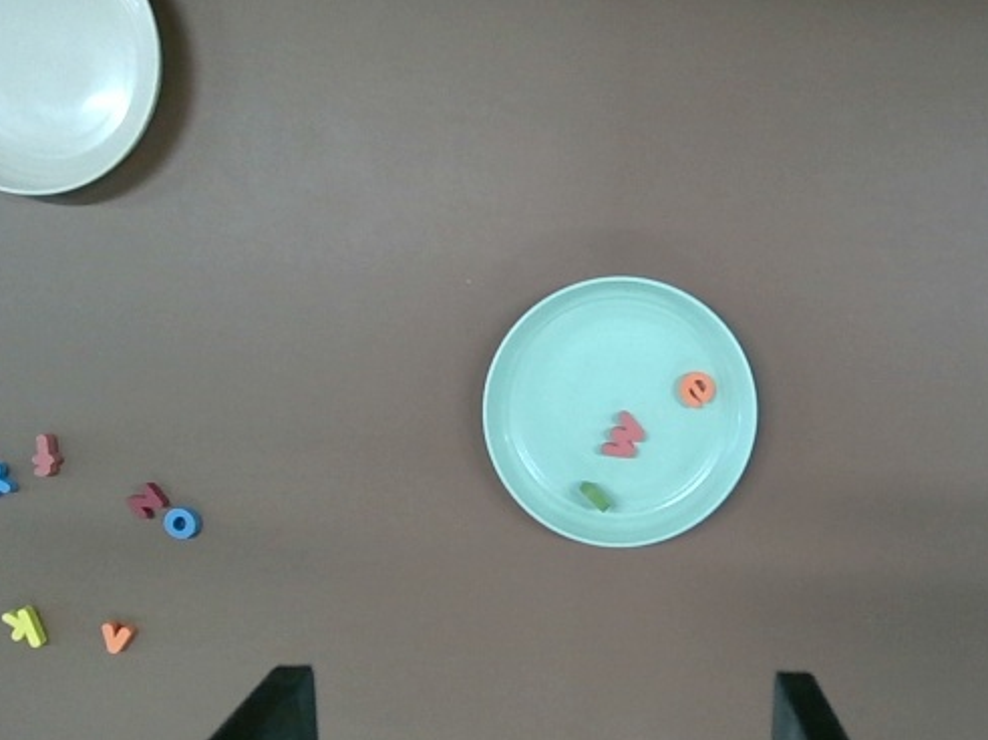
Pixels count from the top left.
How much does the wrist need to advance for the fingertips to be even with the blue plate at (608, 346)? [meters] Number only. 0.424
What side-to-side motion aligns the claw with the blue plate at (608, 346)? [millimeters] right by 19
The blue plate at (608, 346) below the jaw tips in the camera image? no
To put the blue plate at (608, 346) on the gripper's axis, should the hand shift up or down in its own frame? up
